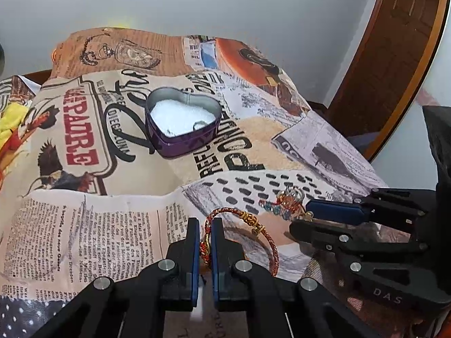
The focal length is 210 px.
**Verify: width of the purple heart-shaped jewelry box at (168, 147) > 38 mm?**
yes

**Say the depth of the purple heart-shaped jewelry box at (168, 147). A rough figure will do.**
24 cm

